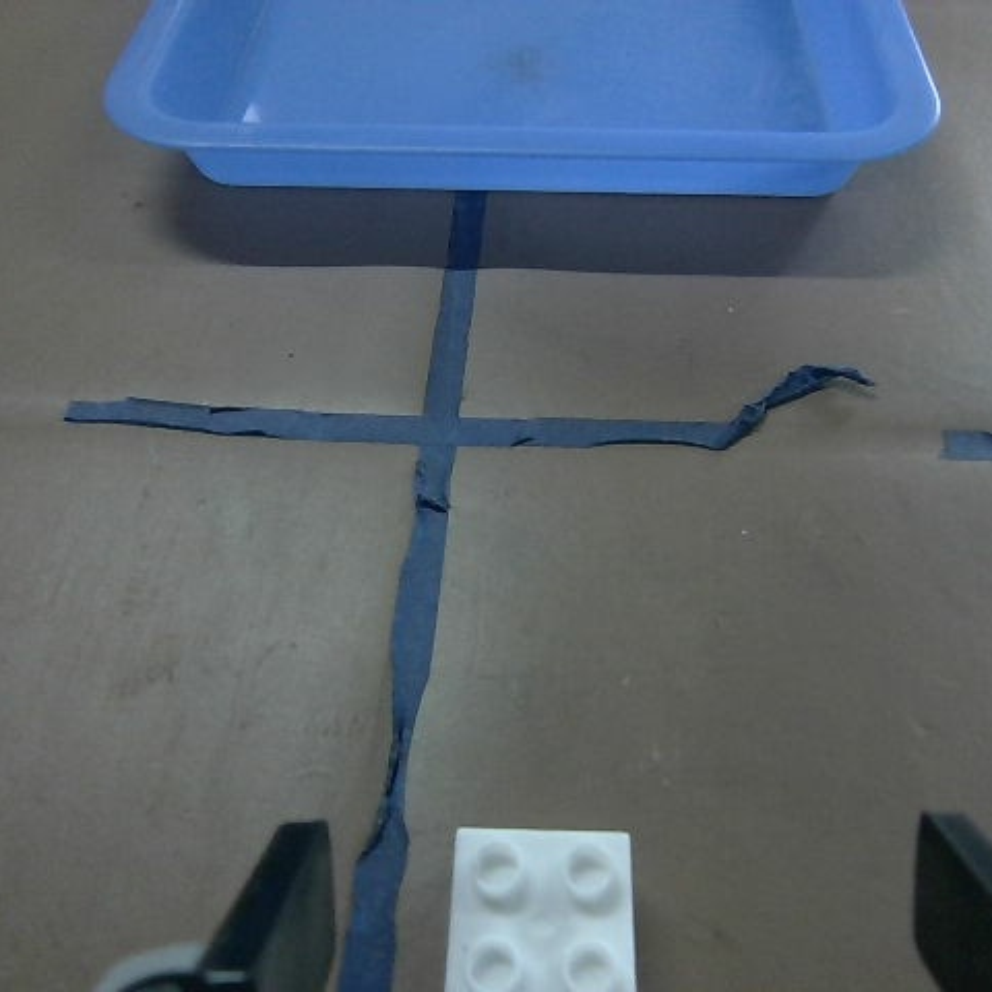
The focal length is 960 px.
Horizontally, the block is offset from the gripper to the left.
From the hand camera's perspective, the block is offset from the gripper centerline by 1.2 cm down.
